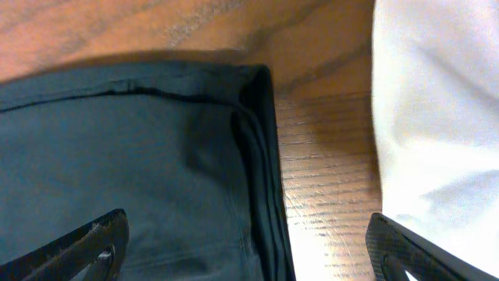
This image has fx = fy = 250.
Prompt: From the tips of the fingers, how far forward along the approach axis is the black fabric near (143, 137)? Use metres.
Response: ~0.047 m

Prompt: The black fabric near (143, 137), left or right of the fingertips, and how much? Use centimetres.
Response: left: 5.4 cm

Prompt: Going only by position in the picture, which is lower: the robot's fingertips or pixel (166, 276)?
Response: pixel (166, 276)

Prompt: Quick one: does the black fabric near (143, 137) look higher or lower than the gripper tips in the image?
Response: higher

